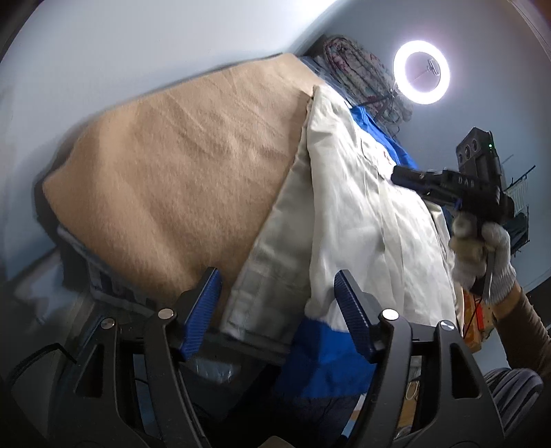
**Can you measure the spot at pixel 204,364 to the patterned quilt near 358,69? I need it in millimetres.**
roughly 1473 mm

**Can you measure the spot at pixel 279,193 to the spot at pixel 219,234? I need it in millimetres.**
roughly 66 mm

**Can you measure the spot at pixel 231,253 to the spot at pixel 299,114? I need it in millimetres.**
roughly 243 mm

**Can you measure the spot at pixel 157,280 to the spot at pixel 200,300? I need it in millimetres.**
roughly 29 mm

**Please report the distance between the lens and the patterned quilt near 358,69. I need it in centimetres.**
The patterned quilt near 358,69 sits about 96.8 cm away.

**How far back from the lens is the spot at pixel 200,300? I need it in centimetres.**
The camera is 8.3 cm from the spot at pixel 200,300.

